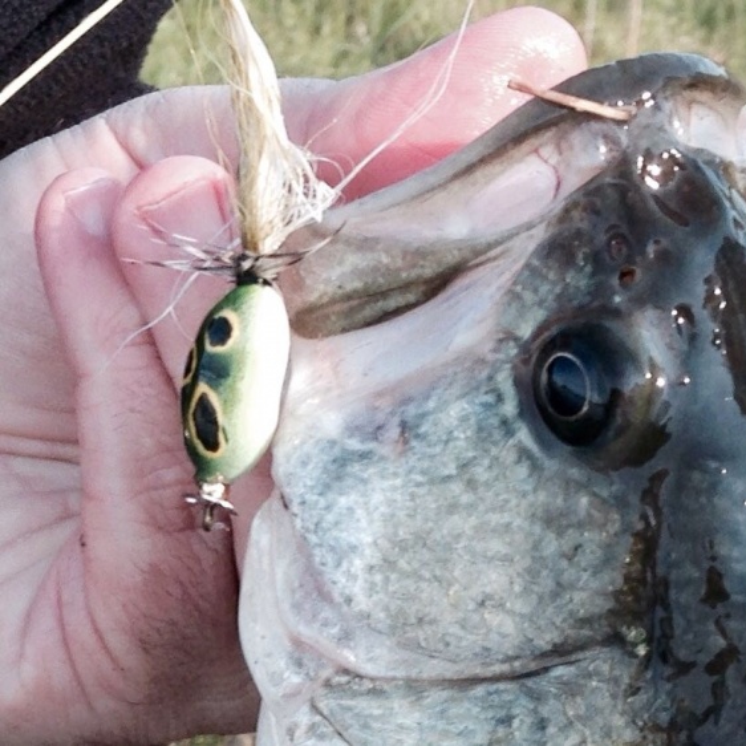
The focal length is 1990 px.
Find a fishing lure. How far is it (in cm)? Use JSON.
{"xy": [232, 389], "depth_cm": 35.0}
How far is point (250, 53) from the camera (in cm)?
35.4
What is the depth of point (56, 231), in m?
0.442
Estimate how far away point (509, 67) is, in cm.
44.1
